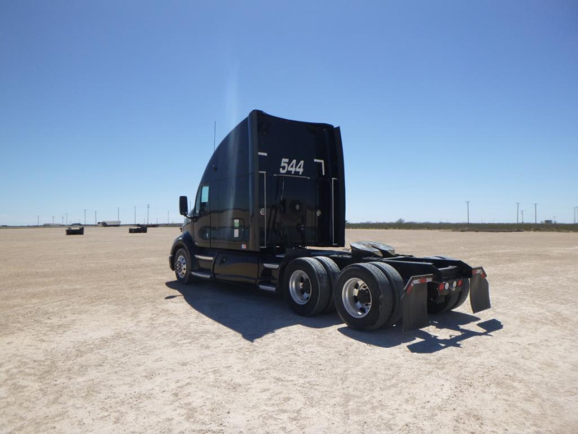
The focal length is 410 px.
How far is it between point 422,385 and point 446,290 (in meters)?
2.67

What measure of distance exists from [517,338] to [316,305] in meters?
3.04

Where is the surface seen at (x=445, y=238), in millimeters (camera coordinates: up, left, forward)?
(-1963, -14306, 37656)

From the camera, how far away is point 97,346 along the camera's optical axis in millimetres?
5574

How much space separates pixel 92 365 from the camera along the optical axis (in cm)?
482

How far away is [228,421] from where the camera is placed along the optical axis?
3459mm

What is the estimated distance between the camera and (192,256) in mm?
10891

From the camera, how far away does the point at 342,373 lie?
4.54 meters

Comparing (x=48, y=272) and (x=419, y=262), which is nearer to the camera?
(x=419, y=262)

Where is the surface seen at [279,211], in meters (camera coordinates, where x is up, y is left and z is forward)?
(0.12, 0.21, 8.98)

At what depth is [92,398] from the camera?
3938mm

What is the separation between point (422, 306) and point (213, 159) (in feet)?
20.4

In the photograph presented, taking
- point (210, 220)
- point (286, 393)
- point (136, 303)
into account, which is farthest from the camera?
point (210, 220)

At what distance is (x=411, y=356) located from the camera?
5168mm

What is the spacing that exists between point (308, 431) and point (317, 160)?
709 centimetres

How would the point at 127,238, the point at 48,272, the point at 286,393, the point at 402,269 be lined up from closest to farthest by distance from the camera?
the point at 286,393
the point at 402,269
the point at 48,272
the point at 127,238

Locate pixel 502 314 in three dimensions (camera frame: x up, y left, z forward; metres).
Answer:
(-1.76, -3.85, 7.42)

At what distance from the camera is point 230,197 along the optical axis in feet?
30.9

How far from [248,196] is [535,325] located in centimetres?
566

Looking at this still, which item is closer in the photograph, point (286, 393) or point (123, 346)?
point (286, 393)

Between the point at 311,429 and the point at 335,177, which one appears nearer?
the point at 311,429

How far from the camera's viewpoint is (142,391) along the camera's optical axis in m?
4.07

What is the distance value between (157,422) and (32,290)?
8275mm
